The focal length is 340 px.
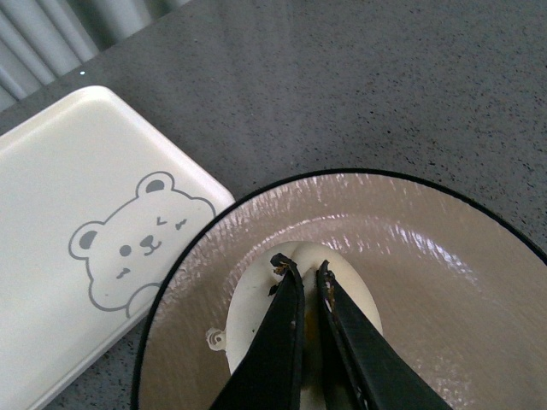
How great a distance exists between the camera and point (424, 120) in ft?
0.977

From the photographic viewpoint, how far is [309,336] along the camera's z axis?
3.26 inches

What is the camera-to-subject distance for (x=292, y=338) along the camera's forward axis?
0.231ft

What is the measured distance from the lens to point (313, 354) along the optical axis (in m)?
0.084

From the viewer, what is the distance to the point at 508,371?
0.165 m

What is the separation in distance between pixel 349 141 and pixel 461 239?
0.136 m

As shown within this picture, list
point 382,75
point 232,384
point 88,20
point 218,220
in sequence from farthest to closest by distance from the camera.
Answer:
point 88,20 > point 382,75 > point 218,220 > point 232,384

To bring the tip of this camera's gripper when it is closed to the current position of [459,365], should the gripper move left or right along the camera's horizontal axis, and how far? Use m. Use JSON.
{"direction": "right", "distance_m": 0.088}

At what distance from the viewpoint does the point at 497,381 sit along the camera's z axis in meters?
0.165

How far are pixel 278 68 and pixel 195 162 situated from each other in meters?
0.144

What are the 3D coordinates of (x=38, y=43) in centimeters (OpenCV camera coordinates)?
(-26.3, -18.8, 38.0)

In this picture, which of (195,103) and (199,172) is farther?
(195,103)

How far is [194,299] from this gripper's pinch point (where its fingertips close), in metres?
0.111

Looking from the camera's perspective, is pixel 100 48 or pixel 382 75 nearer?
pixel 382 75

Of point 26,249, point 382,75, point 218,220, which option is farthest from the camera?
point 382,75

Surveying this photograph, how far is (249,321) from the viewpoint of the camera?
101 mm

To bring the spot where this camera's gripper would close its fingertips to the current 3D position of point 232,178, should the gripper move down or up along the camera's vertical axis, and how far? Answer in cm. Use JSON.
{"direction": "up", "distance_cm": 4.9}

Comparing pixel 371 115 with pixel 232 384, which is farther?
pixel 371 115

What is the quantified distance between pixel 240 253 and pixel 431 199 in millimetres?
118

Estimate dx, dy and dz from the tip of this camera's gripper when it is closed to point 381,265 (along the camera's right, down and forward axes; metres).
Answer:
(0.057, 0.012, 0.105)

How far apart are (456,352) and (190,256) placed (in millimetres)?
155

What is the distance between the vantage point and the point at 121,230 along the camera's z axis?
0.933ft

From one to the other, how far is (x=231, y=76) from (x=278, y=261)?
1.048 ft

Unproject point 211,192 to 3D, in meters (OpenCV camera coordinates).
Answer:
(-0.051, -0.015, 0.285)

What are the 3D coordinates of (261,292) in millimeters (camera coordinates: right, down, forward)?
(-4, 25, 104)

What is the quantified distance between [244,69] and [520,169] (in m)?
0.280

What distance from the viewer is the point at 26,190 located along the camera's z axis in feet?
1.077
